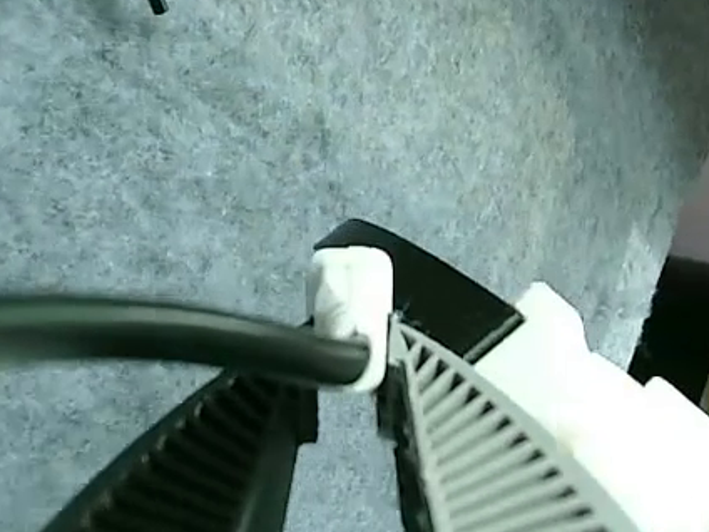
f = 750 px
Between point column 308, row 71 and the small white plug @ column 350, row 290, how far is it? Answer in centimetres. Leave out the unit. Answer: 15.0
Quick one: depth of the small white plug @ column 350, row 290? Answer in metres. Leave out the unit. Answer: 0.116
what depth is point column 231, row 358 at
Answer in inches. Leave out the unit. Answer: 3.7
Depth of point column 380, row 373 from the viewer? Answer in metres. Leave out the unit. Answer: 0.115
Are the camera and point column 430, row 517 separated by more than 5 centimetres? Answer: yes
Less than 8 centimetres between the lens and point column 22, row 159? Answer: no
